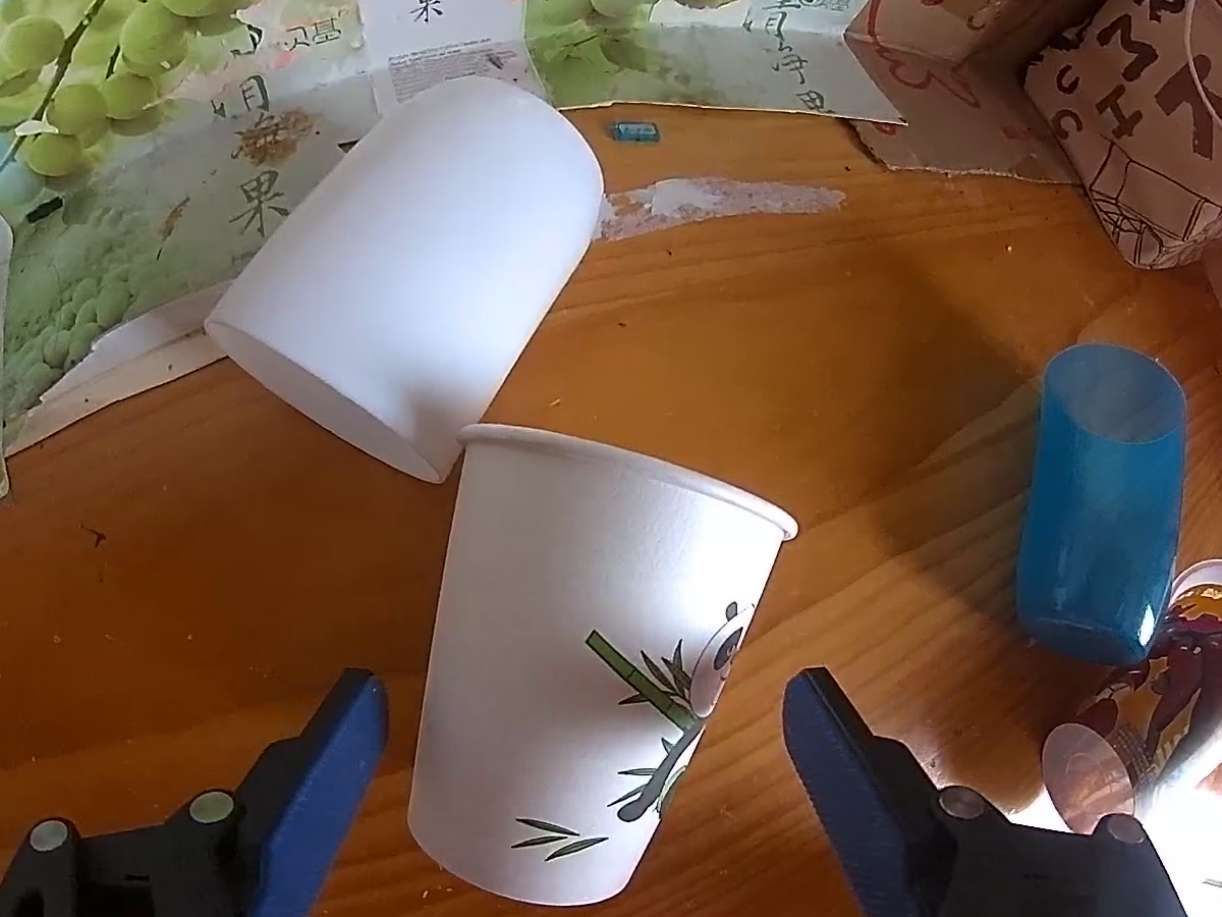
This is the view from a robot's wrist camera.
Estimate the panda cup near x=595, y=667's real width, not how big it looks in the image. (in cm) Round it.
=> About 5 centimetres.
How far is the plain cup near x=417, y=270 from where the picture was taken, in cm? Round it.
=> Its depth is about 11 centimetres.
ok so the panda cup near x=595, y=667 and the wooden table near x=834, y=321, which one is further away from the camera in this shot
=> Looks like the wooden table.
